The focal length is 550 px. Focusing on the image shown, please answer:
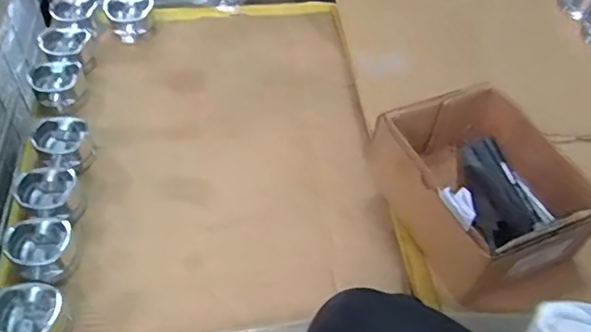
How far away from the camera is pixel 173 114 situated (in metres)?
0.794

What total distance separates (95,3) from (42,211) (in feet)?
1.327

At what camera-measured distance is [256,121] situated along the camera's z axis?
0.809 meters

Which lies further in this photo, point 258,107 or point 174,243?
point 258,107

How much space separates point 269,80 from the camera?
85.7 cm

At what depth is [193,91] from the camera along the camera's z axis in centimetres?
82.3

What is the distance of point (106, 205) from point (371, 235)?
337mm

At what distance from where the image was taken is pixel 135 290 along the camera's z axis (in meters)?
0.624

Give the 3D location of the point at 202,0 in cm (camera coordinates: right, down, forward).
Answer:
(-16.1, -28.3, 94.4)

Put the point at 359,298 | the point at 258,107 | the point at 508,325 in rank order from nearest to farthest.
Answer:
the point at 359,298, the point at 508,325, the point at 258,107

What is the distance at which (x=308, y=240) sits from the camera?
0.683m

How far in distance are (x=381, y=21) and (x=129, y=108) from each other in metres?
0.417

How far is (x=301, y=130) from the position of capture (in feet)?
2.628

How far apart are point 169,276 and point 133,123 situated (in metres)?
0.252

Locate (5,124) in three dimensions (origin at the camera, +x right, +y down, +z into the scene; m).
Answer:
(-0.383, -0.056, 0.693)

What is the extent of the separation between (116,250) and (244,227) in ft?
0.529

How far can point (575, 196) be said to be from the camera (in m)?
0.600

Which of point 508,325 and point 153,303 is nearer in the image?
point 508,325

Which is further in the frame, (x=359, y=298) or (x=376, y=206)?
(x=376, y=206)

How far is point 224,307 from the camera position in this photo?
0.615 meters

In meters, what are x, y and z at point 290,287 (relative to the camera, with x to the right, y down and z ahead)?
(-0.007, 0.141, 0.637)

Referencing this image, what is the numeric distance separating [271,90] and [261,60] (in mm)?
62

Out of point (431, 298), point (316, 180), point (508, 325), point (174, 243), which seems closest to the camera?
point (508, 325)
